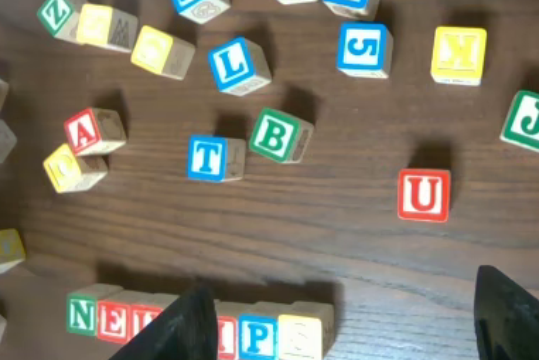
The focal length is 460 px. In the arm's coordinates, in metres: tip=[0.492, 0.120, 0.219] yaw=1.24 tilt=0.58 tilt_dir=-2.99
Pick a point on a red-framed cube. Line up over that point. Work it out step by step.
Red-framed cube: pixel (425, 183)
Where the gripper would land: (424, 226)
Gap right in the image ≈ 0.000 m
Gap up in the image ≈ 0.027 m
Image right, in the arm's axes = (cos(yaw), sin(yaw)) = (cos(1.24), sin(1.24)) = (0.325, 0.946)
Image up, in the arm's axes = (-sin(yaw), cos(yaw)) = (-0.946, 0.325)
Move = gap right × image right + gap up × image up = 0.000 × (0.325, 0.946) + 0.027 × (-0.946, 0.325) = (-0.026, 0.009) m
Target = tip + move = (0.492, 0.120) + (-0.026, 0.009) = (0.466, 0.129) m
Length of the move = √((-0.026)² + 0.009²) = 0.028 m
Lined up before moving (within 0.02 m)? 0.028 ≥ 0.02, so no
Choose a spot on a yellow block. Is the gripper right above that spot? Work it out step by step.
Yellow block: pixel (459, 46)
Where the gripper would land: (424, 226)
Gap right in the image ≈ 0.022 m
Gap up in the image ≈ 0.109 m
Image right, in the arm's axes = (cos(yaw), sin(yaw)) = (cos(1.24), sin(1.24)) = (0.325, 0.946)
Image up, in the arm's axes = (-sin(yaw), cos(yaw)) = (-0.946, 0.325)
Move = gap right × image right + gap up × image up = 0.022 × (0.325, 0.946) + 0.109 × (-0.946, 0.325) = (-0.096, 0.056) m
Target = tip + move = (0.492, 0.120) + (-0.096, 0.056) = (0.396, 0.176) m
Length of the move = √((-0.096)² + 0.056²) = 0.111 m
Lined up (within 0.02 m)? 0.111 ≥ 0.02, so no
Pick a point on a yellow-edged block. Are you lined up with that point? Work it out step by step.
Yellow-edged block: pixel (75, 173)
Where the gripper would land: (424, 226)
Gap right in the image ≈ -0.272 m
Gap up in the image ≈ 0.030 m
Image right, in the arm's axes = (cos(yaw), sin(yaw)) = (cos(1.24), sin(1.24)) = (0.325, 0.946)
Image up, in the arm's axes = (-sin(yaw), cos(yaw)) = (-0.946, 0.325)
Move = gap right × image right + gap up × image up = -0.272 × (0.325, 0.946) + 0.030 × (-0.946, 0.325) = (-0.117, -0.248) m
Target = tip + move = (0.492, 0.120) + (-0.117, -0.248) = (0.375, -0.128) m
Length of the move = √((-0.117)² + (-0.248)²) = 0.274 m
Lined up (within 0.02 m)? 0.274 ≥ 0.02, so no
